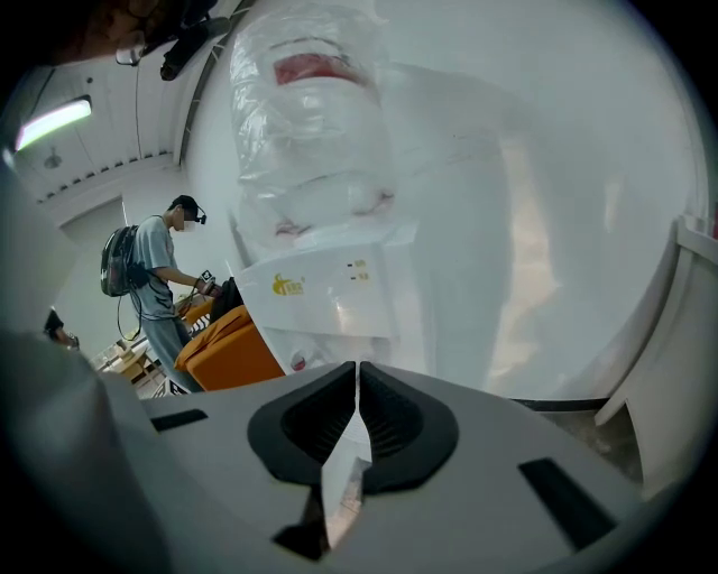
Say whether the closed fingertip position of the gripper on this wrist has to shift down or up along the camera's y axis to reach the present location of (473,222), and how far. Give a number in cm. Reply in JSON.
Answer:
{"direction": "up", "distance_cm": 20.1}

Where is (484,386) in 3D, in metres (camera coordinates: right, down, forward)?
(0.493, 0.413, 0.516)

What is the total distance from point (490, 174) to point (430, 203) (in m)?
0.17

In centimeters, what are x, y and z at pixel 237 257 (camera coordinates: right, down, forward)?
(-106.5, -21.4, 128.8)

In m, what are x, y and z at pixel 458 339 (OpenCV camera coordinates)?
(0.332, 0.192, 0.504)

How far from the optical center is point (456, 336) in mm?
505

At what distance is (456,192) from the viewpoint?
35.7 cm

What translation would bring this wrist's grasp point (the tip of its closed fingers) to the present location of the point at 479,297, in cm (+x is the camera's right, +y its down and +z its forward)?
(35.0, -0.8, 31.6)

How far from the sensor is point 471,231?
0.37 metres

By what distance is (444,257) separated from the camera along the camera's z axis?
0.43 metres

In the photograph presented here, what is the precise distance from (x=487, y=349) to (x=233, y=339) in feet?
3.41

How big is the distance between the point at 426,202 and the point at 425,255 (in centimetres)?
14.4

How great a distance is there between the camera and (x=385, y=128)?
35.1 cm

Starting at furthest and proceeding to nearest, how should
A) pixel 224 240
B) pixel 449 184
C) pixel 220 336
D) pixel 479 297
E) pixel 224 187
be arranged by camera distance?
pixel 224 240
pixel 224 187
pixel 220 336
pixel 479 297
pixel 449 184

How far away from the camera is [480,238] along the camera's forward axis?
1.205 ft

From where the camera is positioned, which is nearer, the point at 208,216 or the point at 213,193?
the point at 213,193

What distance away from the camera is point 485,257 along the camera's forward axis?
0.38 m

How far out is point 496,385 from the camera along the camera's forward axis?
0.49 meters

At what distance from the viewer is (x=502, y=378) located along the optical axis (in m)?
0.47

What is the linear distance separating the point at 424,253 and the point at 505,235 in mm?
218

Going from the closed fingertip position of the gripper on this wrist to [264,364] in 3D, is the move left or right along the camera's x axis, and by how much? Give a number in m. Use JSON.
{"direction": "left", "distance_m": 0.509}

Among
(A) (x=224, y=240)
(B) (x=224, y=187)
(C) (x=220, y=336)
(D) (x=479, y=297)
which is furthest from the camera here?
(A) (x=224, y=240)

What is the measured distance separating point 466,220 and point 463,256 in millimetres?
94

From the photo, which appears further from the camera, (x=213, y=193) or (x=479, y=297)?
(x=213, y=193)

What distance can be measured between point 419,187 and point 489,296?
1.167 feet

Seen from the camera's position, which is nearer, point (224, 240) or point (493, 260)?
point (493, 260)

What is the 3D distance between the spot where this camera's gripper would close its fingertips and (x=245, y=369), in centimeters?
92.1
